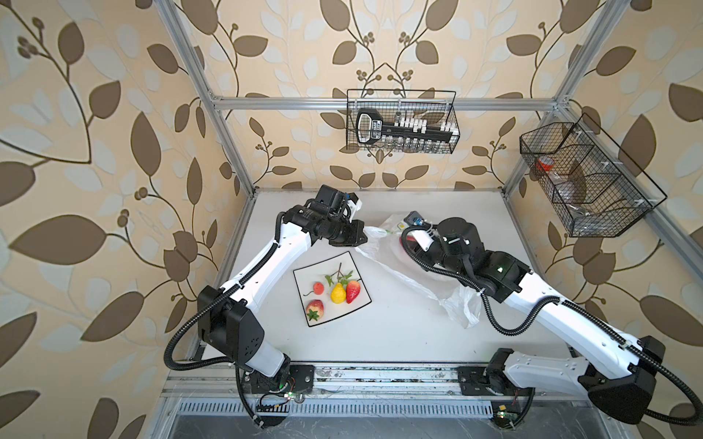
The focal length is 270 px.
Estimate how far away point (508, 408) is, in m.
0.71
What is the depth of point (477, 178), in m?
1.22
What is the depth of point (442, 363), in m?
0.78
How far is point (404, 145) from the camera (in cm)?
90.3
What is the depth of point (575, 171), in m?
0.82
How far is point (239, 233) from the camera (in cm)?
113.6
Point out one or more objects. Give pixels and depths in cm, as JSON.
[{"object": "small red fake cherry", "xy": [319, 288], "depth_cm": 90.0}, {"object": "black handled tool in basket", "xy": [370, 127], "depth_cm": 85.7}, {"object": "red capped bottle in basket", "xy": [544, 163], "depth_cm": 89.2}]
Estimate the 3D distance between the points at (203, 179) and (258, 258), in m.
0.59
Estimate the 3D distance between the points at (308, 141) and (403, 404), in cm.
93.5
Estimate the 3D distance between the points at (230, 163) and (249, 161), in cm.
7.4
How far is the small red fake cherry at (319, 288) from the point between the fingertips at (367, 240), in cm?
25.6
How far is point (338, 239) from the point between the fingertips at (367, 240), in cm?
13.1
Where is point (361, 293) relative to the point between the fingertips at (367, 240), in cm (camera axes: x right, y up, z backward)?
-1.5, -18.7, -11.8
